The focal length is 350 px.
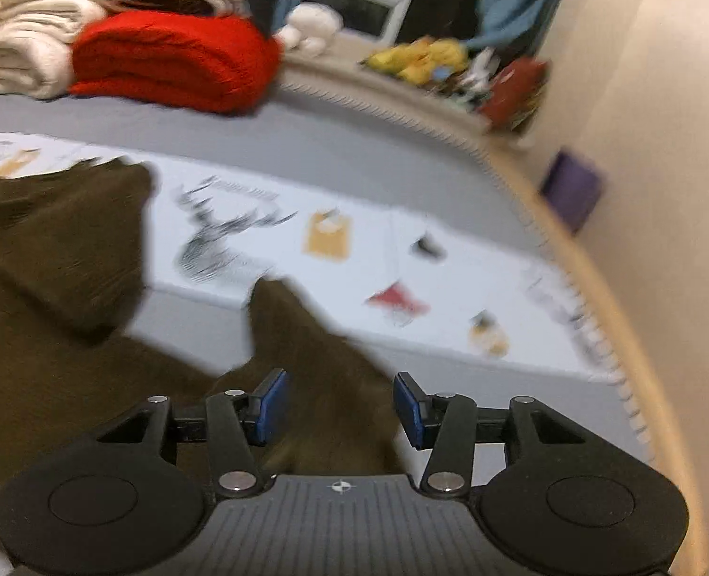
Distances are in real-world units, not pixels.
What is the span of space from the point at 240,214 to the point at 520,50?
5.624 feet

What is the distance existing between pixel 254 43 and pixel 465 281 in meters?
0.822

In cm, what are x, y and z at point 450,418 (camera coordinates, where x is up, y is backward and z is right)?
(-3.2, -8.2, 2.4)

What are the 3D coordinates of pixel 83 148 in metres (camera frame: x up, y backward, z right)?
(0.269, -0.486, -0.507)

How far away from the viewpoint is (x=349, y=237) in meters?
0.516

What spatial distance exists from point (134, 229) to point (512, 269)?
612 millimetres

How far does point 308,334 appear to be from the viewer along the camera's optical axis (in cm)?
30.6

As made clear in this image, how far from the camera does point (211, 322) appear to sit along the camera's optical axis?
1.064 feet

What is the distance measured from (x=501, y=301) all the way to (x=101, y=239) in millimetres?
547

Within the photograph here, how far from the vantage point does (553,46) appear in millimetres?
1069

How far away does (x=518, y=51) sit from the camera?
134.4 cm

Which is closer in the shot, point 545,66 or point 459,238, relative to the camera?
point 459,238

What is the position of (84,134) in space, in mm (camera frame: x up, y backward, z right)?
(324, -526, -554)

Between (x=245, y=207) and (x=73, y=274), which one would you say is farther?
(x=245, y=207)

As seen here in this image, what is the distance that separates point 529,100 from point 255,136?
3.494 feet

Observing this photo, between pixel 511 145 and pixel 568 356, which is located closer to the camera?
pixel 568 356

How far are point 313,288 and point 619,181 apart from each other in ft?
3.971

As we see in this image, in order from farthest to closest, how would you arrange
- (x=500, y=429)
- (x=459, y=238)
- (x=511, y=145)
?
(x=511, y=145)
(x=459, y=238)
(x=500, y=429)

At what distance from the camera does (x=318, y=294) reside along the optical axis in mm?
403

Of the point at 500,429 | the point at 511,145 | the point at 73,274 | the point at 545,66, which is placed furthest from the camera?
the point at 511,145

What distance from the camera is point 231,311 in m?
0.343

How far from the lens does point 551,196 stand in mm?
1129

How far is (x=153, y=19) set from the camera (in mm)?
593
